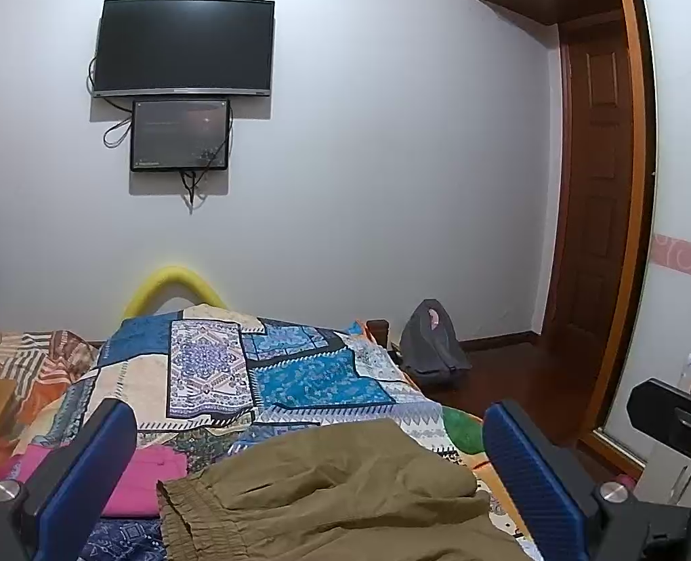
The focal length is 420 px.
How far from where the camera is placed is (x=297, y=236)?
1.82 m

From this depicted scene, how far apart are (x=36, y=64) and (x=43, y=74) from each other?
0.07m

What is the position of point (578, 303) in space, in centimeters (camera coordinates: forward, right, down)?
(215.9, 136.7, 13.1)

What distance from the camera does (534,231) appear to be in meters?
2.35

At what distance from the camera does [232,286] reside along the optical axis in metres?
1.77

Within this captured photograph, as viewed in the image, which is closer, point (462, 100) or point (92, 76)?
point (92, 76)

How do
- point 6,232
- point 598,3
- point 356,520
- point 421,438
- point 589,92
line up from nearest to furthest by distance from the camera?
point 356,520 < point 421,438 < point 6,232 < point 598,3 < point 589,92

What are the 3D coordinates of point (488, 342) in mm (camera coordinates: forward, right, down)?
(2411, 870, 371)

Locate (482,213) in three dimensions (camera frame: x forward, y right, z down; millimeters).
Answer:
(2170, 751, -362)

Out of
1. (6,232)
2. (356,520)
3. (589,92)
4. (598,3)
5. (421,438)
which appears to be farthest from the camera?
(589,92)

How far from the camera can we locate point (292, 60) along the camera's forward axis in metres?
1.62

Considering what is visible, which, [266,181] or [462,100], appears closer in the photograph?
[266,181]

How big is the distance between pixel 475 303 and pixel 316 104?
137.8 centimetres

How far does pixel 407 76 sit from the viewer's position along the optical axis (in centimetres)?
182.5

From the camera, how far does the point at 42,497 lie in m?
0.06

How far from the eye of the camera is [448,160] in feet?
6.60

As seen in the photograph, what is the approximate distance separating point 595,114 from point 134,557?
8.559 ft

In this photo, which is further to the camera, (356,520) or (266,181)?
(266,181)

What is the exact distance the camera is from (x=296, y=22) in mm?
1572

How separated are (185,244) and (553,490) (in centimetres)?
173.5

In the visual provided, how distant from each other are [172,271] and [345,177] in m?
0.86

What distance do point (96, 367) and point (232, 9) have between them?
57.05 inches

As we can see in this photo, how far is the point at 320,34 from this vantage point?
5.334 feet
